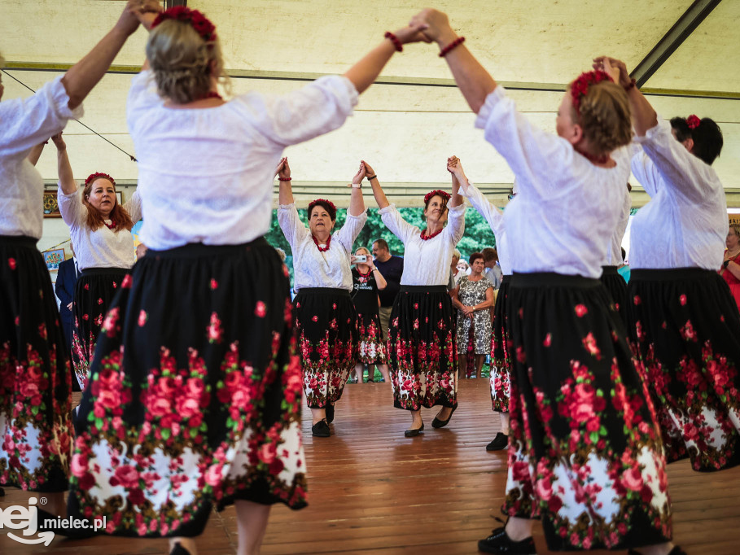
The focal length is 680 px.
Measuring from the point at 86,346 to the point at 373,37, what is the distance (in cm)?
397

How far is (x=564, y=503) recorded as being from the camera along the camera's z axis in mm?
1809

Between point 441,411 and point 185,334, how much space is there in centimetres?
335

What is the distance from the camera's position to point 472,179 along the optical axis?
818 cm

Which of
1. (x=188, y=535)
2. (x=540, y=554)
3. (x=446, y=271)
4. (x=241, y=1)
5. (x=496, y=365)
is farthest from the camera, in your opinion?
(x=241, y=1)

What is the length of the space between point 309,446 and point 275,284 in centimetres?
261

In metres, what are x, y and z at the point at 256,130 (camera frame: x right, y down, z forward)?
(-0.27, -0.35, 1.65)

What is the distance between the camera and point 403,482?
315 centimetres

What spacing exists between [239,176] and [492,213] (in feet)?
7.45

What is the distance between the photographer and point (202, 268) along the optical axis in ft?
5.56

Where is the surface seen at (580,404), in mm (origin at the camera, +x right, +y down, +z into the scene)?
(552, 331, 1780)

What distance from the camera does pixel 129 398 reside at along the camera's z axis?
1.70 m

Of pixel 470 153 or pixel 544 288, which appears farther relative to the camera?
pixel 470 153

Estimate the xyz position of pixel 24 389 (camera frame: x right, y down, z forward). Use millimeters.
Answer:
(-1148, 372, 2302)

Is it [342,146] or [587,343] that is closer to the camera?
[587,343]

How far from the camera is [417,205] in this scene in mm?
8170

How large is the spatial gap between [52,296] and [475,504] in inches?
70.4

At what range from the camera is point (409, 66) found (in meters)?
6.88

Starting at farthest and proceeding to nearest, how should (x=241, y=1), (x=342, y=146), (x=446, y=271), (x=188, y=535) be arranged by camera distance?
(x=342, y=146), (x=241, y=1), (x=446, y=271), (x=188, y=535)

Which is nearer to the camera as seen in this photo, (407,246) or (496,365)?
(496,365)

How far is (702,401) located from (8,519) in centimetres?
252

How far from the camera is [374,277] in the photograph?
7172 millimetres

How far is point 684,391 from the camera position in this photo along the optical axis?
8.25 feet
